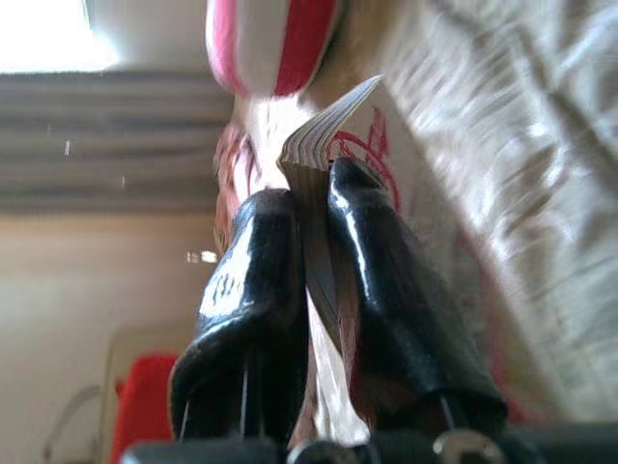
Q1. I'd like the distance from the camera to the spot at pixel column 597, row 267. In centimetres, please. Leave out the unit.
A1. 24.2

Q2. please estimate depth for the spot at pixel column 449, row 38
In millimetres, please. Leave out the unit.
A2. 393

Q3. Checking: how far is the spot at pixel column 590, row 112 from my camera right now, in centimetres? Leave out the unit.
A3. 25.0

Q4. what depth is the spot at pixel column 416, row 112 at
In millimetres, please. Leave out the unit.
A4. 448

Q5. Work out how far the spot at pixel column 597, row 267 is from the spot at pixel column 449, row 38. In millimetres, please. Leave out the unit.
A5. 270

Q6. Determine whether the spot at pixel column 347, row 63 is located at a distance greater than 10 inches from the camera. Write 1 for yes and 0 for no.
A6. 1

